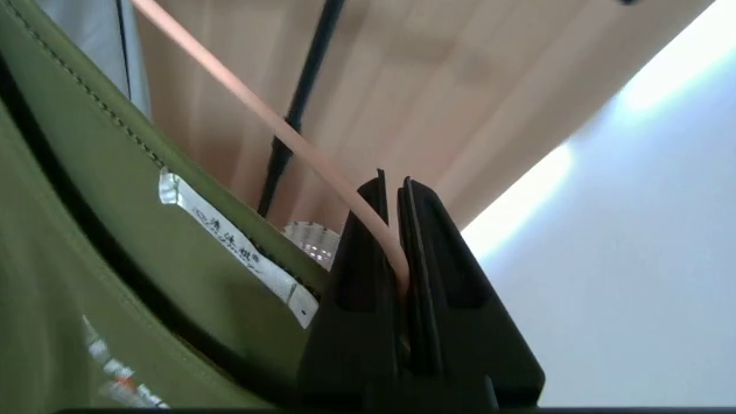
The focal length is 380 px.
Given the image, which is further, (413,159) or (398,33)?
(413,159)

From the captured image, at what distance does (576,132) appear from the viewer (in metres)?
0.837

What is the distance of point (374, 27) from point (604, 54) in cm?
44.6

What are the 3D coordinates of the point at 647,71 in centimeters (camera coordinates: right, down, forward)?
(53.2, -25.7, 71.2)

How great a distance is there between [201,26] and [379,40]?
30.7 cm

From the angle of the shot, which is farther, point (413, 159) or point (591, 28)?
point (413, 159)

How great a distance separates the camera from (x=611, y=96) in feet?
2.525

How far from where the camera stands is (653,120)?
0.705 meters

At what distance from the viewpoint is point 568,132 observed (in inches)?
33.28

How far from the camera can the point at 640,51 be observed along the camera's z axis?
0.715m

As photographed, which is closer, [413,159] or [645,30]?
[645,30]

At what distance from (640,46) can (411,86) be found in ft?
1.427

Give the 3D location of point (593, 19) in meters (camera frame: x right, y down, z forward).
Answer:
(0.409, -0.341, 0.682)

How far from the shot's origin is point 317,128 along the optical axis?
865mm

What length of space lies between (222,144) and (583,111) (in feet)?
2.636

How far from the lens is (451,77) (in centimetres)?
78.6

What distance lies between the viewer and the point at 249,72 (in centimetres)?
70.5

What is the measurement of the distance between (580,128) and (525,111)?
125mm

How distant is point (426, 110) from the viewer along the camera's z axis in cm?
84.2

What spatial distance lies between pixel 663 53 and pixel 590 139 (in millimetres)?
193

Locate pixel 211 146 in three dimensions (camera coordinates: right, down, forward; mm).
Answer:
(-363, -141, 876)
